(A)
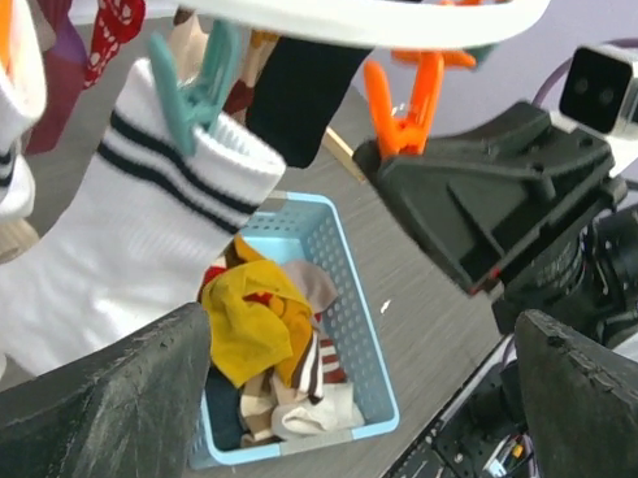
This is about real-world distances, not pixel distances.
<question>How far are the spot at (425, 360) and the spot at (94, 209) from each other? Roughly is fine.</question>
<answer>59 cm</answer>
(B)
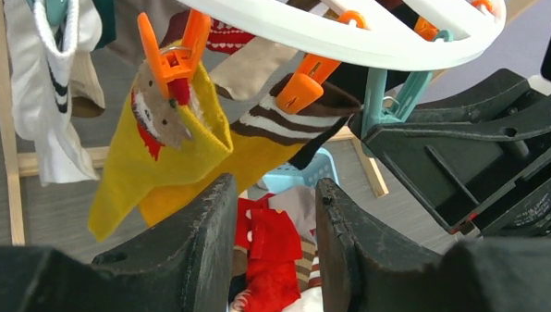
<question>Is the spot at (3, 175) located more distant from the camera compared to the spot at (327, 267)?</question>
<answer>yes</answer>
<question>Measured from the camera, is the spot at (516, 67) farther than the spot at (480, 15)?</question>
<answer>yes</answer>
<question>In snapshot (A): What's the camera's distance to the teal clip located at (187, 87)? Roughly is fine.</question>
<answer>21 cm</answer>
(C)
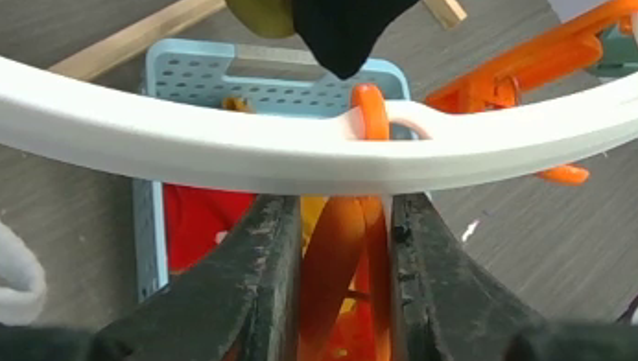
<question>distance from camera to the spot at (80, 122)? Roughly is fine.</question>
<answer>10 cm</answer>
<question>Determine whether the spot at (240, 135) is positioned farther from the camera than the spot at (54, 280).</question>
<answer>no</answer>
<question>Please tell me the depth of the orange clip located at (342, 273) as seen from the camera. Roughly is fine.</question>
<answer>13 cm</answer>
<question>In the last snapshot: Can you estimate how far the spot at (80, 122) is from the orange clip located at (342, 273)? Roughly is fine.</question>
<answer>5 cm</answer>
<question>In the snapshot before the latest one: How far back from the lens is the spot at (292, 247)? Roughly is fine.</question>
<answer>57 cm</answer>
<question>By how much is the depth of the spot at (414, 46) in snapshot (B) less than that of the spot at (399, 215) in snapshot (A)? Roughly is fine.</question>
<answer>8 cm</answer>
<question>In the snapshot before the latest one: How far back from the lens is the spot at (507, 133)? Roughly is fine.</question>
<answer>22 cm</answer>
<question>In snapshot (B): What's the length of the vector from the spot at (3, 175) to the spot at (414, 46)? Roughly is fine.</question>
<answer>53 cm</answer>
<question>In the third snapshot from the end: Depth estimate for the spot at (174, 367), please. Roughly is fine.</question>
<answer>12 cm</answer>
